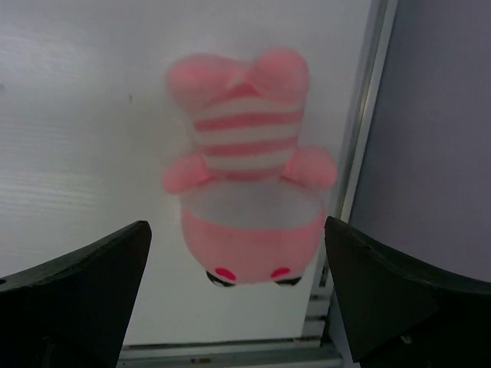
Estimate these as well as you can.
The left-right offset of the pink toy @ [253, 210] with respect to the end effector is 10 millimeters to the right.
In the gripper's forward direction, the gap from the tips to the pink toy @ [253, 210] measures 43 millimeters.
